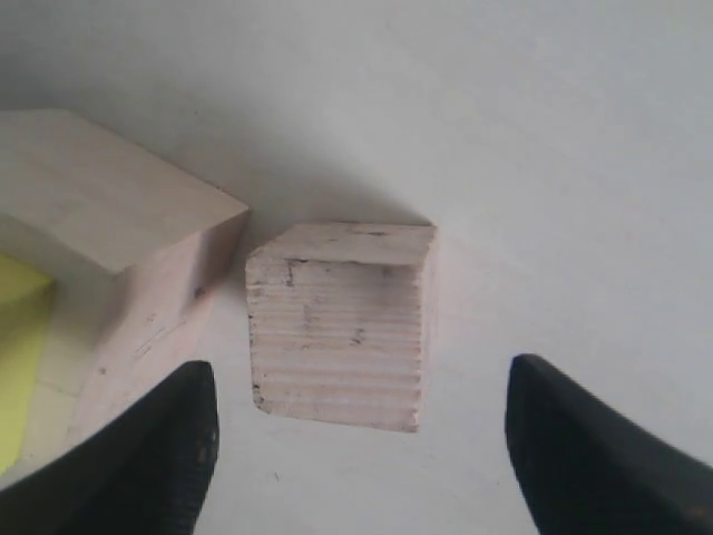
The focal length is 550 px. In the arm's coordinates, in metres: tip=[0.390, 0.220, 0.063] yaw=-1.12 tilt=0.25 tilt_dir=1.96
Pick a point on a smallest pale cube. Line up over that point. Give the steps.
Smallest pale cube: at (340, 292)
Spot straight below the gripper: (387, 331)
Gap right in the image ≈ -0.014 m
Gap up in the image ≈ 0.010 m
Image right, in the arm's axes = (cos(yaw), sin(yaw)) = (cos(-1.12), sin(-1.12)) = (0.436, -0.900)
Image up, in the arm's axes = (-sin(yaw), cos(yaw)) = (0.900, 0.436)
Move = gap right × image right + gap up × image up = -0.014 × (0.436, -0.900) + 0.010 × (0.900, 0.436) = (0.003, 0.017) m
Goal = tip + move = (0.390, 0.220) + (0.003, 0.017) = (0.393, 0.237) m
Distance to move = √(0.003² + 0.017²) = 0.017 m
Lined up before moving (within 0.02 m)? 0.017 < 0.02, so yes
